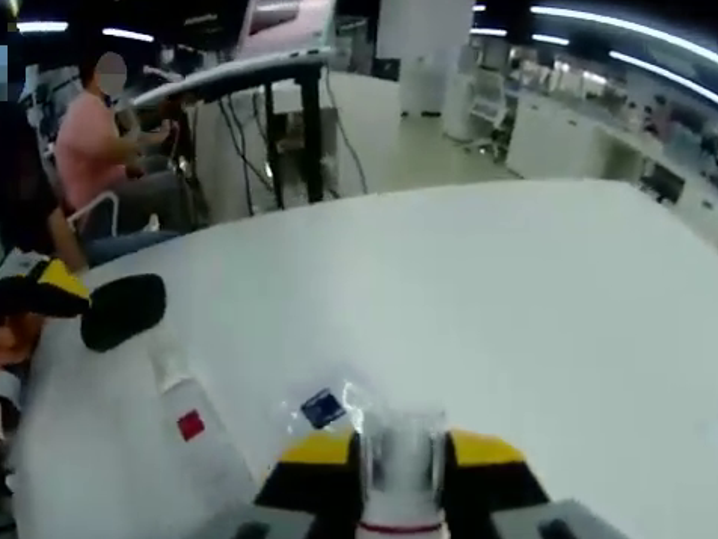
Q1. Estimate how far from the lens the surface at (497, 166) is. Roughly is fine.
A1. 2.7 meters.

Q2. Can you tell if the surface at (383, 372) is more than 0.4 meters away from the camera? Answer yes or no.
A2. No.

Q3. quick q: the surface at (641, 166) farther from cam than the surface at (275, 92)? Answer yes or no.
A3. Yes.

